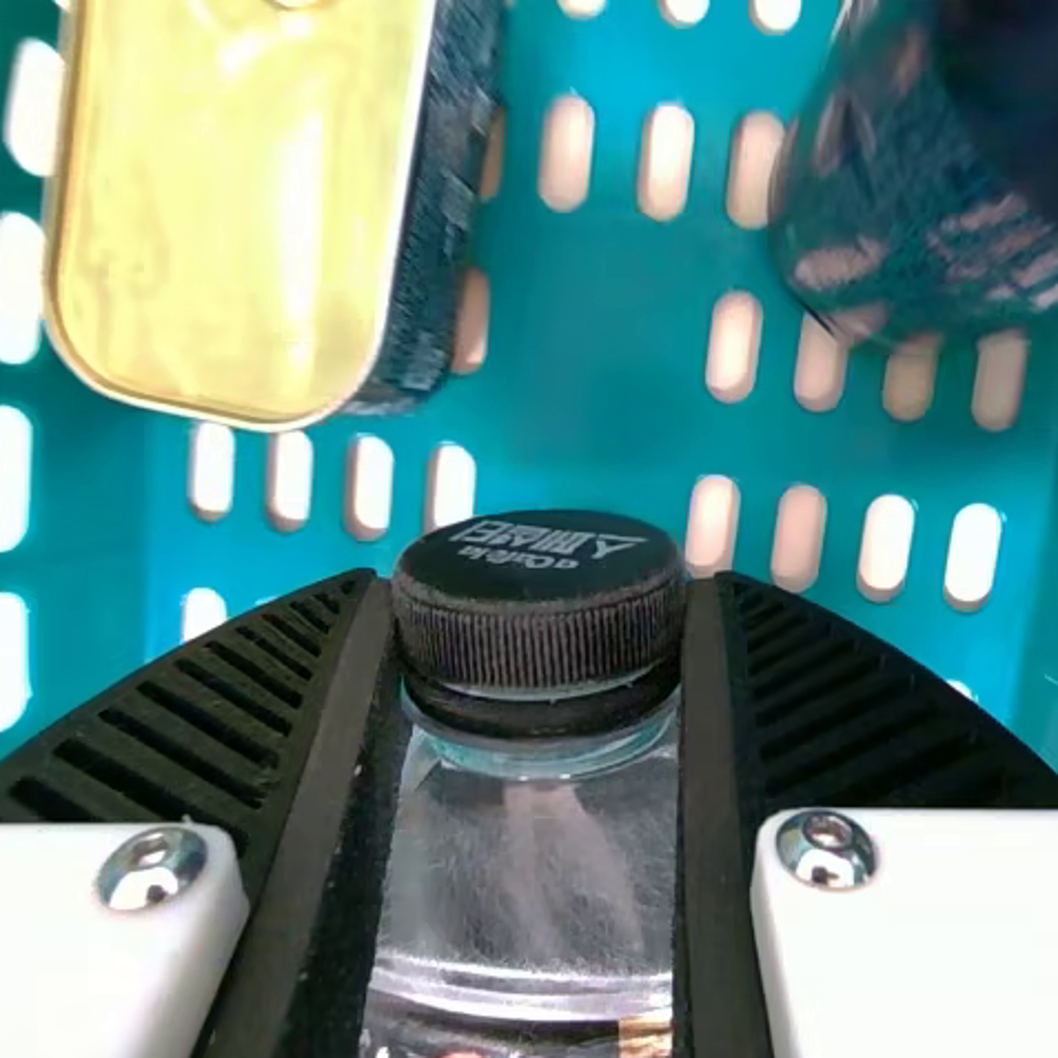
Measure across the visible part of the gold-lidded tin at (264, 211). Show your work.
Physical size ≈ 6.9 cm
Endpoints: (45, 204), (472, 219)
Apparent size = √((472 − 45)² + (219 − 204)²) = 427 px
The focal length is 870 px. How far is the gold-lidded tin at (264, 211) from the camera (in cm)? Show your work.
Distance from the camera = focal length × physical size ÷ apparent size = 870 × 6.9 ÷ 427 = 14.1 cm
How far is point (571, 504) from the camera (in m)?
0.18
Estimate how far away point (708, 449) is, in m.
0.18
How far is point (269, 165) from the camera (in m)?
0.13
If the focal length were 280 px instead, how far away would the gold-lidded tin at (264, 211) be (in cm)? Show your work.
Distance from the camera = focal length × physical size ÷ apparent size = 280 × 6.9 ÷ 427 = 4.5 cm
